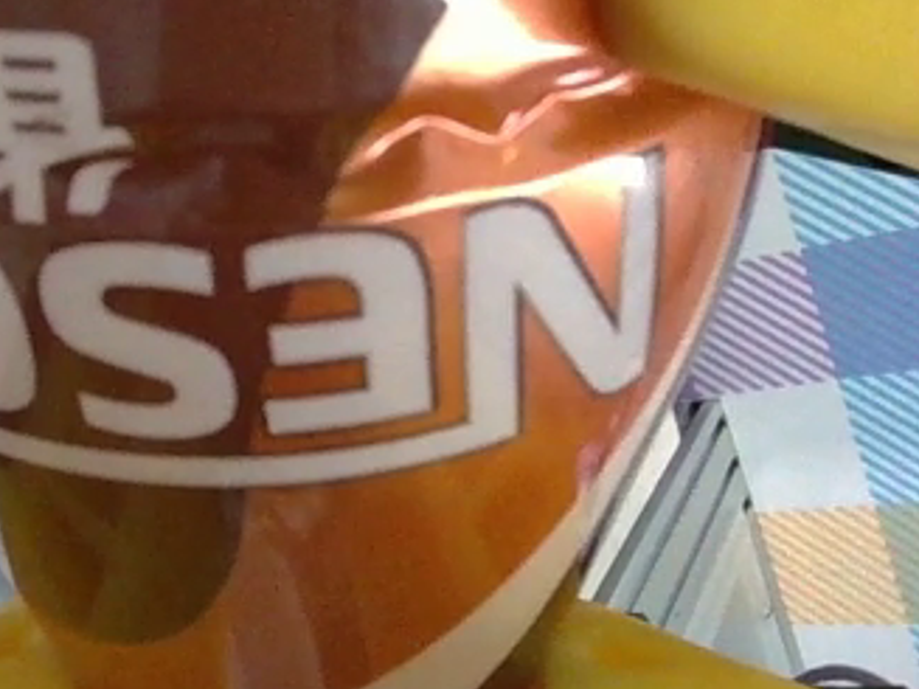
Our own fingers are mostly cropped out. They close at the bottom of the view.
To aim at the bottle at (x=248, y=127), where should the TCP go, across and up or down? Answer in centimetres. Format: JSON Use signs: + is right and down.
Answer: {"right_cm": -0.3, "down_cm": -5.7}
